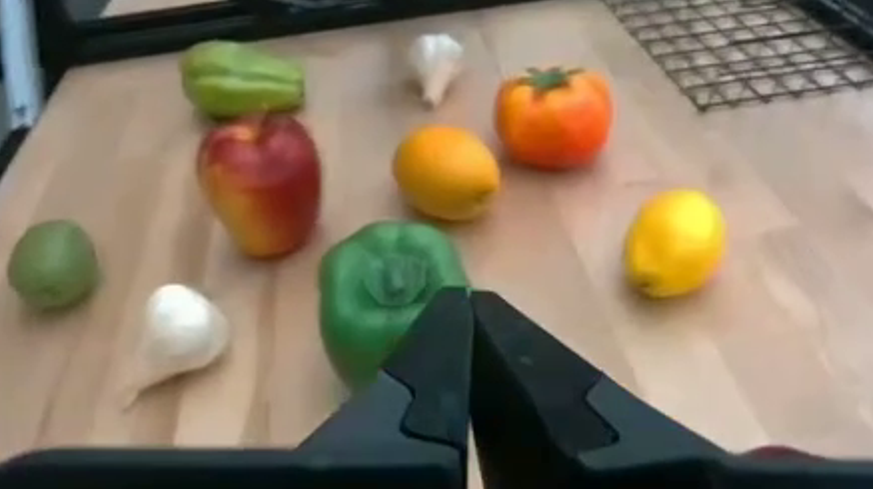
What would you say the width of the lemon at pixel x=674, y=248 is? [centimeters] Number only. 5.0
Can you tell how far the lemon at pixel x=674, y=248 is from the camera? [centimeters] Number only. 34.0
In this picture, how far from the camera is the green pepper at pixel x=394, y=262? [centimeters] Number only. 29.9
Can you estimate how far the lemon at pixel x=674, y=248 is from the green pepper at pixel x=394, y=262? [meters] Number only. 0.152
